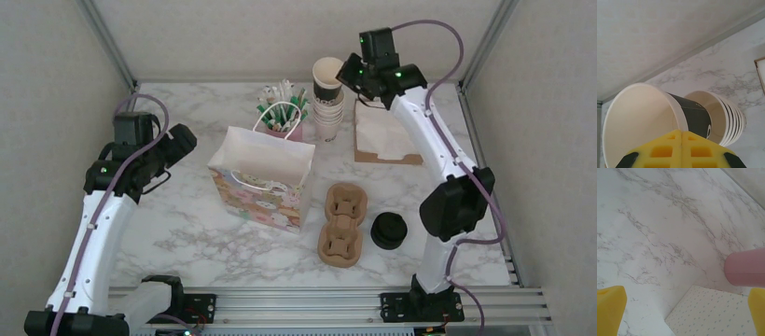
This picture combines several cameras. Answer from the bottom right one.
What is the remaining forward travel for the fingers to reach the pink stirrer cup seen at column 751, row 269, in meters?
0.197 m
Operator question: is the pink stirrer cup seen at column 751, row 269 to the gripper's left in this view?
no
